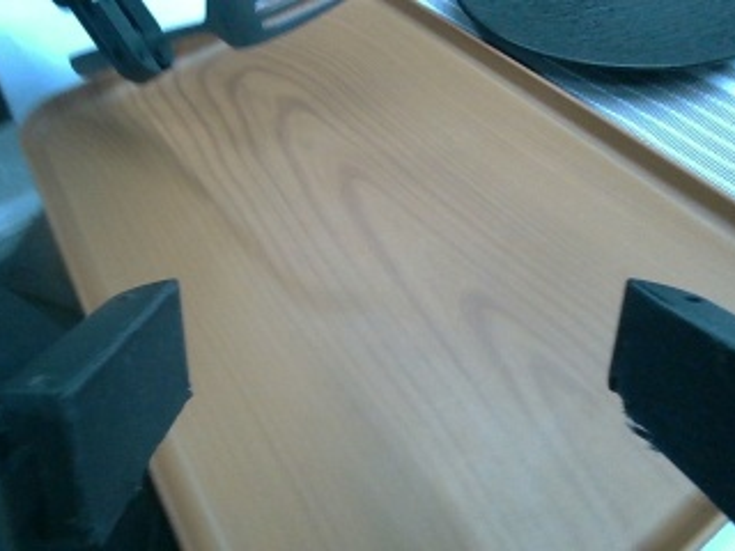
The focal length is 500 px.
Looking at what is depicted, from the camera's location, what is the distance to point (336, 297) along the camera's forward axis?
22.3 cm

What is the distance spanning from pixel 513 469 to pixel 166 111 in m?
0.278

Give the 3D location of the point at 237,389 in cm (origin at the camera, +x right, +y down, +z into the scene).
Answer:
(-5.3, 4.6, 20.2)

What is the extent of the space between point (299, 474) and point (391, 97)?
8.51 inches

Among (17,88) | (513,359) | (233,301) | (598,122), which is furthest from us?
(17,88)

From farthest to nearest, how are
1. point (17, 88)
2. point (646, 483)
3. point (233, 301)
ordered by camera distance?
point (17, 88) > point (233, 301) > point (646, 483)

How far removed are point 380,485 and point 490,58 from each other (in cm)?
24.9

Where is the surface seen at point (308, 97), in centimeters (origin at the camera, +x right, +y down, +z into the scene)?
(-3.6, -10.9, 30.3)

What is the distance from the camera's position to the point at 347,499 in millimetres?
176

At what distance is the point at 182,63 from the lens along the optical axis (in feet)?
1.089

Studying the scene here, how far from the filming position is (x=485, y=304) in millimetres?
216

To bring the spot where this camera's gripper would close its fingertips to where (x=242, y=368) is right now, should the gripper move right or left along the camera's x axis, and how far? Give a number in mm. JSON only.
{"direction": "left", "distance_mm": 58}

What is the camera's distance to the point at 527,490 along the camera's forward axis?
175 millimetres

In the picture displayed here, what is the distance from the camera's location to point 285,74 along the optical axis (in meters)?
0.318

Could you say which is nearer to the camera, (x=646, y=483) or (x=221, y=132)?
(x=646, y=483)

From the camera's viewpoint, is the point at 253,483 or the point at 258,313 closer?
the point at 253,483

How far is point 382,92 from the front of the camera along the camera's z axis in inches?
11.84

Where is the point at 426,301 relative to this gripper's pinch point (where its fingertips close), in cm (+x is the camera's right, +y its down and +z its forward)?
(2.0, 0.5, 10.6)

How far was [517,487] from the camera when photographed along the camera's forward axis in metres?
0.175

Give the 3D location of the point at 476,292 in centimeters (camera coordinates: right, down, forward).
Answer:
(4.7, 0.7, 21.9)

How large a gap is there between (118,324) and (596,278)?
0.654ft

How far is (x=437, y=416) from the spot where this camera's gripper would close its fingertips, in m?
0.094

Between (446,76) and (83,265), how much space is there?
0.229 m

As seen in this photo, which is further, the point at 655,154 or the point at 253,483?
the point at 655,154

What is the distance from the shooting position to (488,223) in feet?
0.786

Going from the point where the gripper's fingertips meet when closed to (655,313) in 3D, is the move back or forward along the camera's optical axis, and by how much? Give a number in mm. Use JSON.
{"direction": "back", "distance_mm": 29}

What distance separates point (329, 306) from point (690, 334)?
15.8cm
